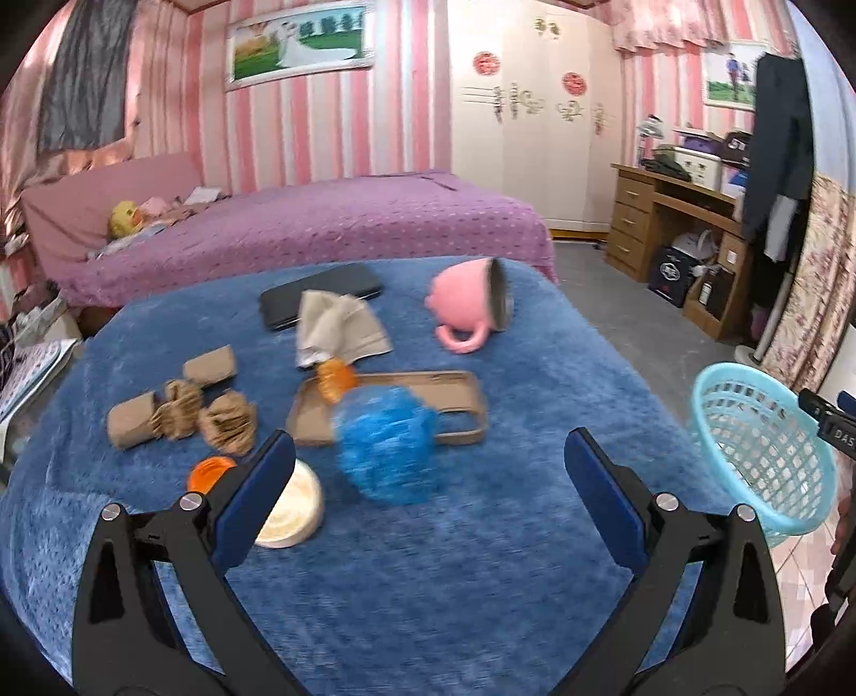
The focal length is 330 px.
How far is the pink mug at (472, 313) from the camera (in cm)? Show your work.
Real size ≈ 8.7 cm
Endpoints: (456, 264), (483, 344)
Size in the image = √((483 − 456)² + (344 − 264)²) = 84 px
Distance = focal length × real size ÷ size in the image = 330 × 8.7 ÷ 84 = 34.2 cm
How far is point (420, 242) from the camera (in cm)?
102.0
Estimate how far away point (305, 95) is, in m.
2.122
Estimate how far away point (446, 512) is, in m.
0.184
